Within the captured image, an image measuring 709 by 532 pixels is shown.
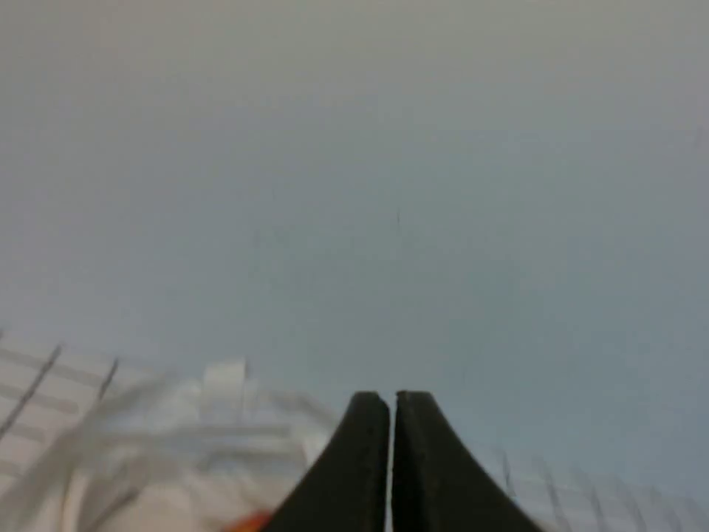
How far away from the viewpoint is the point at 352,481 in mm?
84

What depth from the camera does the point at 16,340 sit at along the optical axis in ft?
1.798

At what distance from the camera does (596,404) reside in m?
0.627

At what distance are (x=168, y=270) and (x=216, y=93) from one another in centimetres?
14.7

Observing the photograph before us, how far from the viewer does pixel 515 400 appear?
2.031 feet

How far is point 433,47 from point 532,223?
0.159m

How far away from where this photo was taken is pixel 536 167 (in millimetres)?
508

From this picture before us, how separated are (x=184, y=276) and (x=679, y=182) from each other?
40.0 cm

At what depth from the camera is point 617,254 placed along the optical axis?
547 mm

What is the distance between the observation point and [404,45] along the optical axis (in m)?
0.468

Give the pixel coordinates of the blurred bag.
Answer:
(201, 437)

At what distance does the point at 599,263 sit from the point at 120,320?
1.308ft

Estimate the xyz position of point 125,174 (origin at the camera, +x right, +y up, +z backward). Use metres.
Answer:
(-0.167, 0.067, -0.497)

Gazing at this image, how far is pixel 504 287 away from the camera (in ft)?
1.827

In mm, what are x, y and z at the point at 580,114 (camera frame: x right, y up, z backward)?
(168, 113, -492)
